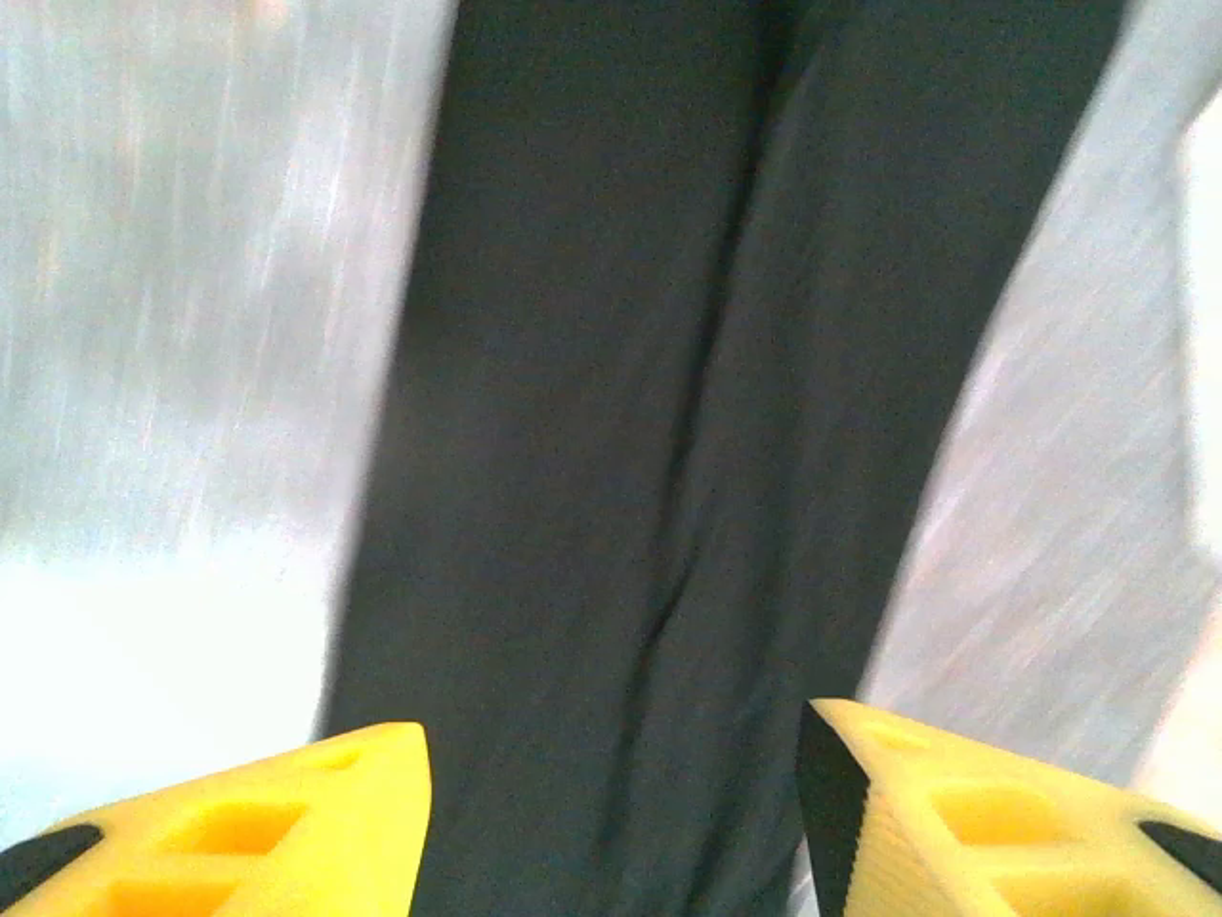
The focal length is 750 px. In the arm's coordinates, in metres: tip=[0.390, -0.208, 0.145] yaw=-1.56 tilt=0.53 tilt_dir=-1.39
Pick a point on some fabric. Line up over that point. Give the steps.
Fabric: at (722, 230)
Going straight down, the gripper lands at: (367, 437)
Gap right in the picture ≈ 0.117 m
Gap up in the picture ≈ 0.048 m
Picture right, in the arm's axes = (cos(yaw), sin(yaw)) = (cos(-1.56), sin(-1.56)) = (0.011, -1.000)
Picture up, in the arm's axes = (-sin(yaw), cos(yaw)) = (1.000, 0.011)
Move = gap right × picture right + gap up × picture up = 0.117 × (0.011, -1.000) + 0.048 × (1.000, 0.011) = (0.049, -0.116) m
Target = tip + move = (0.390, -0.208) + (0.049, -0.116) = (0.439, -0.324) m
Distance to move = √(0.049² + (-0.116)²) = 0.126 m
Lined up before the move (within 0.02 m)? 0.126 ≥ 0.02, so no
